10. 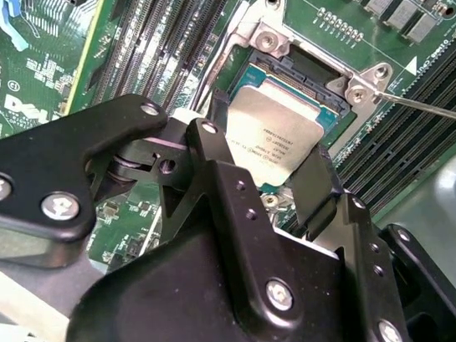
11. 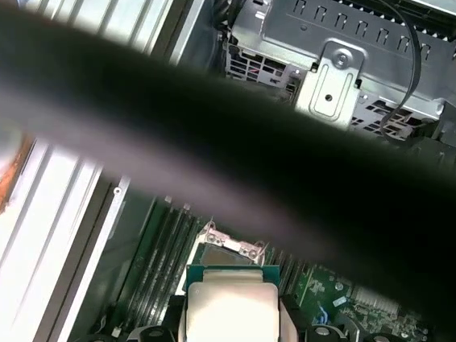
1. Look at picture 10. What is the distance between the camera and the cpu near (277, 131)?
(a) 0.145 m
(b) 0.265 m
(a) 0.145 m
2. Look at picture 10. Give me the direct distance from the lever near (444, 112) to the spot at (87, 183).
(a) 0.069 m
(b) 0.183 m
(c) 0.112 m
(c) 0.112 m
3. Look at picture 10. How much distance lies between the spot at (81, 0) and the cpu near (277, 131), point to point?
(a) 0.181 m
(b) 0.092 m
(b) 0.092 m
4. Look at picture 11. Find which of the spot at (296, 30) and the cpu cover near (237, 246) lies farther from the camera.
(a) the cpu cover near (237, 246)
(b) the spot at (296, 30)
(a) the cpu cover near (237, 246)
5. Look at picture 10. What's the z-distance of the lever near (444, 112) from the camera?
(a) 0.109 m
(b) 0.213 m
(a) 0.109 m
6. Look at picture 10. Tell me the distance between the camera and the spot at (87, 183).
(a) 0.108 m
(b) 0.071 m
(b) 0.071 m
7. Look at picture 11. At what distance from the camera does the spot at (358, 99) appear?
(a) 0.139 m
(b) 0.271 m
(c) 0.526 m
(b) 0.271 m
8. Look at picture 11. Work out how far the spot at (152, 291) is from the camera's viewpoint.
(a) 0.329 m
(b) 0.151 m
(a) 0.329 m
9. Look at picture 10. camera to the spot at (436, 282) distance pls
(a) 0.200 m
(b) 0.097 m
(b) 0.097 m
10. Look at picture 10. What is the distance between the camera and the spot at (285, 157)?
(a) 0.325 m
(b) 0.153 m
(b) 0.153 m
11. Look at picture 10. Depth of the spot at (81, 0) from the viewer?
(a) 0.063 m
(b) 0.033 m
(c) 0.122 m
(c) 0.122 m
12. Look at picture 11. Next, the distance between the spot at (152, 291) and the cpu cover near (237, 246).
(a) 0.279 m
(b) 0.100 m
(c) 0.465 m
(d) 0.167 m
(b) 0.100 m
